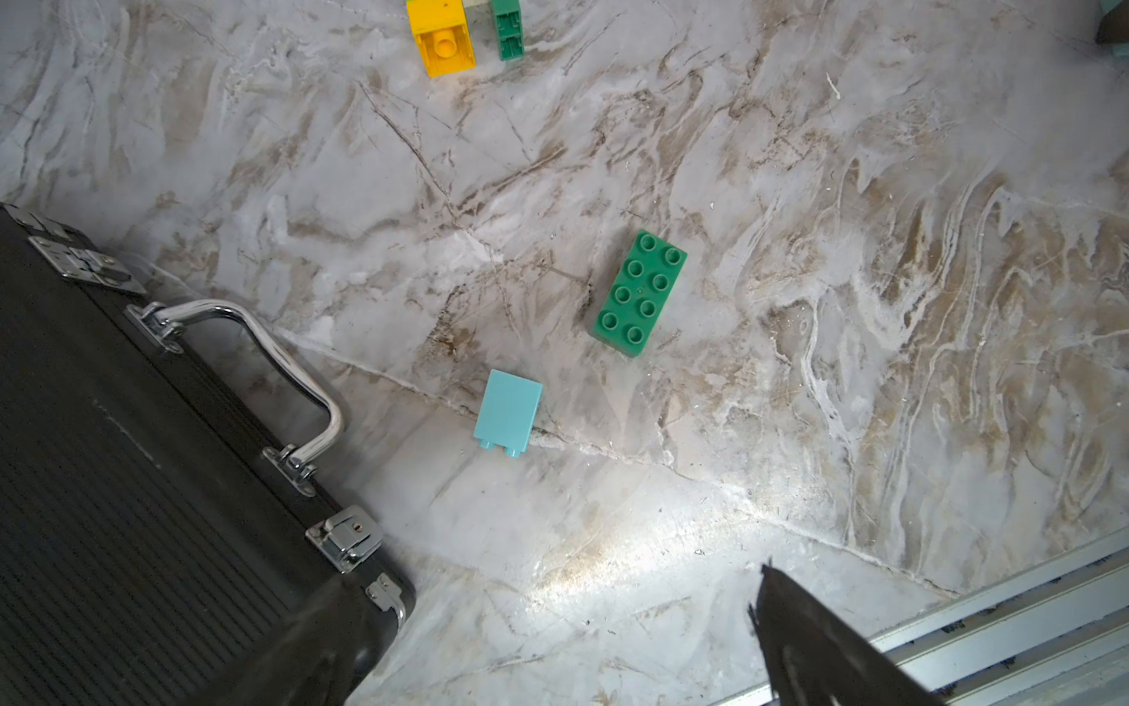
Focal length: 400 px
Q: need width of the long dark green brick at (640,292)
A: 3.2 cm
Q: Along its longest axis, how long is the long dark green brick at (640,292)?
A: 6.6 cm
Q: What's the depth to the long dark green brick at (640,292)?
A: 23.0 cm
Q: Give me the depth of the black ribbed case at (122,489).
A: 17.5 cm
